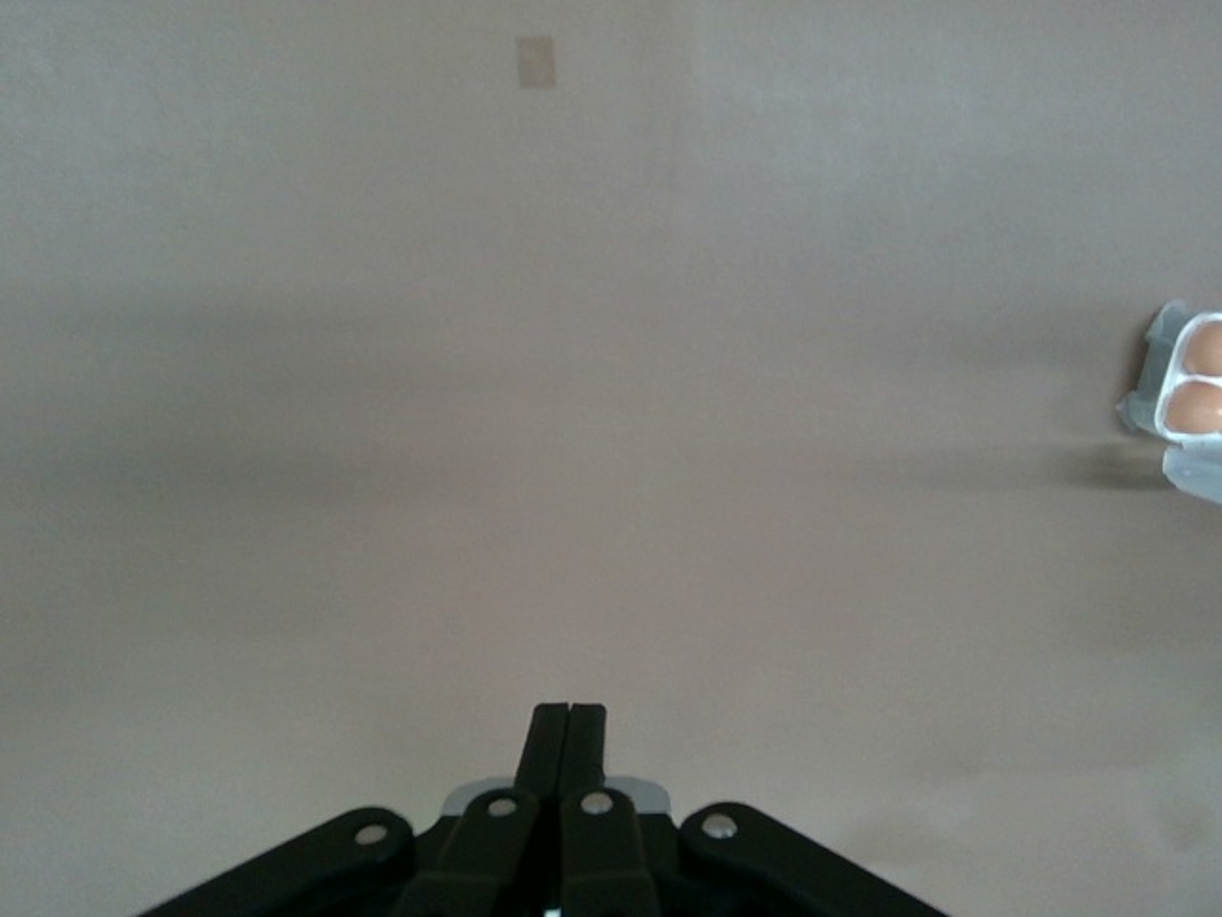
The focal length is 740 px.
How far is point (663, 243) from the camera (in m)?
0.510
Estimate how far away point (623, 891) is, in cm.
9.0
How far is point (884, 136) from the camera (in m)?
0.501
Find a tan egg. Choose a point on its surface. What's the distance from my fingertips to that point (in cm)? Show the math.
Where the fingertips would meet: pixel (570, 746), depth ≈ 16.4 cm
Tan egg: pixel (1194, 411), depth ≈ 54.4 cm
Forward = object depth − fingertip depth = 54.4 − 16.4 = 38.0 cm
Right of the fingertips ≈ 43.9 cm
Down from the fingertips ≈ -10.3 cm
Distance = √(forward² + right² + down²) = √(38.0² + 43.9² + (-10.3)²) = 59.0 cm
